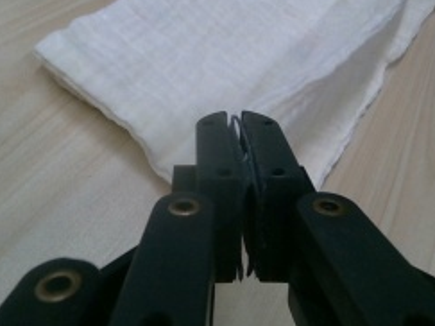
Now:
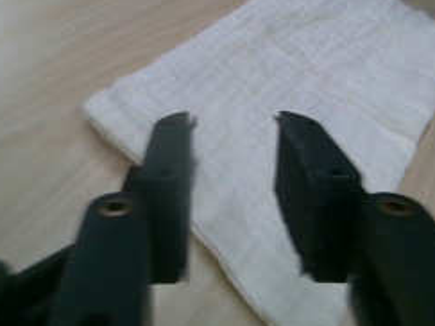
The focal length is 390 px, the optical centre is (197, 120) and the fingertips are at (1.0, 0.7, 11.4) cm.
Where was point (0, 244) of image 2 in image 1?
out of view
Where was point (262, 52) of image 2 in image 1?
out of view
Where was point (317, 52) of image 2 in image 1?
out of view
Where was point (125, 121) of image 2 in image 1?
[83, 62]
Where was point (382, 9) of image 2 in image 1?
out of view
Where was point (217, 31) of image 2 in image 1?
out of view
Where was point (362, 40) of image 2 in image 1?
out of view
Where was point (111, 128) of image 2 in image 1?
[68, 70]
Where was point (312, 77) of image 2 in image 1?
[289, 18]
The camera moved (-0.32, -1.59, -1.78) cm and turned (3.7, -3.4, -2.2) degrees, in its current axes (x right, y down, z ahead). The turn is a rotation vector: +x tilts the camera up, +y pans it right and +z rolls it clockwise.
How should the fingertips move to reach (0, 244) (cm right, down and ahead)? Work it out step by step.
Same point in image 1: out of view, so can't triangulate
Depth by eye: about 15.3 cm
Right of the camera = (x - centre x) * depth / focal length = (0 - 197) * 15.3 / 390 = -7.7 cm
Down from the camera = (y - centre y) * depth / focal length = (244 - 120) * 15.3 / 390 = 4.9 cm
From the fingertips = (right, down, depth) - fingertips = (-7.7, 4.9, 15.3) - (1.0, 0.7, 11.4) = (-8.7, 4.2, 3.9) cm
Between the fingers? no
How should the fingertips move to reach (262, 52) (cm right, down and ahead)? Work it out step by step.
Same point in image 1: out of view, so can't triangulate
Depth by eye: about 24.4 cm
Right of the camera = (x - centre x) * depth / focal length = (262 - 197) * 24.4 / 390 = 4.1 cm
Down from the camera = (y - centre y) * depth / focal length = (52 - 120) * 24.4 / 390 = -4.3 cm
From the fingertips = (right, down, depth) - fingertips = (4.1, -4.3, 24.4) - (1.0, 0.7, 11.4) = (3.1, -5.0, 13.0) cm
Between the fingers? no
